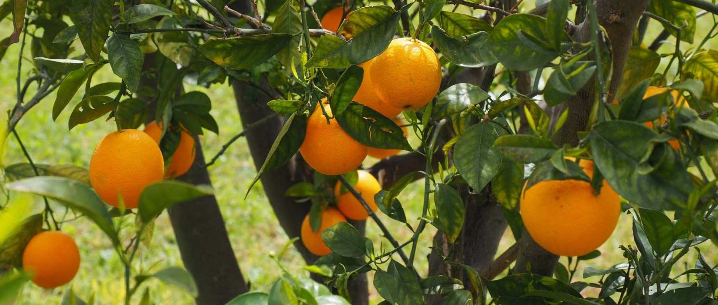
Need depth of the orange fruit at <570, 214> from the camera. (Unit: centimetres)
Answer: approximately 74.3 cm
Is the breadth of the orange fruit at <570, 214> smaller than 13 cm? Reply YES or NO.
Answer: YES
